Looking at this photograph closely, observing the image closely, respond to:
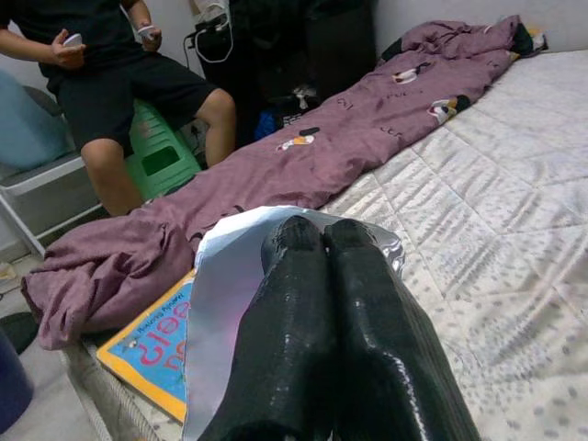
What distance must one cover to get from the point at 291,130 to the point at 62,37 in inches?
29.05

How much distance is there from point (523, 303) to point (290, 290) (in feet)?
1.207

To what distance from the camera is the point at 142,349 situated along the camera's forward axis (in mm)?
409

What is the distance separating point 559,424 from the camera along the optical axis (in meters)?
0.260

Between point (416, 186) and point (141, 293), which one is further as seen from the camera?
point (416, 186)

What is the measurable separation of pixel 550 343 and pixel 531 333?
0.015 metres

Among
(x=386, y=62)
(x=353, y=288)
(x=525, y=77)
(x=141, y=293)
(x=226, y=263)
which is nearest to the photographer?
(x=353, y=288)

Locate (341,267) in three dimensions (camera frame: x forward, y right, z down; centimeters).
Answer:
(7.2, 0.9, 1.0)

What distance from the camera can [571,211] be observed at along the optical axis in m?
0.449

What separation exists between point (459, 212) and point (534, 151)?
21.6cm

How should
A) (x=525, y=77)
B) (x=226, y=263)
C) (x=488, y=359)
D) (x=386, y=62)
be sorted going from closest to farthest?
(x=226, y=263) → (x=488, y=359) → (x=525, y=77) → (x=386, y=62)

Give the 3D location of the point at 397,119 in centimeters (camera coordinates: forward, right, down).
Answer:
(80.5, 22.2, -20.9)

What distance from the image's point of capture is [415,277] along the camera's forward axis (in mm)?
418

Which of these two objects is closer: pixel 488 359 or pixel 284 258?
pixel 284 258

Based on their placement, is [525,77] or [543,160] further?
[525,77]

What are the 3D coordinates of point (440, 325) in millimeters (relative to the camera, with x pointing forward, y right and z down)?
(353, 138, 103)

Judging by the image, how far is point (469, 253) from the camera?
1.410 feet

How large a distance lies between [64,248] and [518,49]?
120.4 cm

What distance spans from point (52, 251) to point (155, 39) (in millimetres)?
902

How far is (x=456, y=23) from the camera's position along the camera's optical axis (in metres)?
1.195

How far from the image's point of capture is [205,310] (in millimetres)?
109

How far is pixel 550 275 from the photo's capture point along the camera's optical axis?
0.373 m

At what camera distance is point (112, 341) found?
424 mm
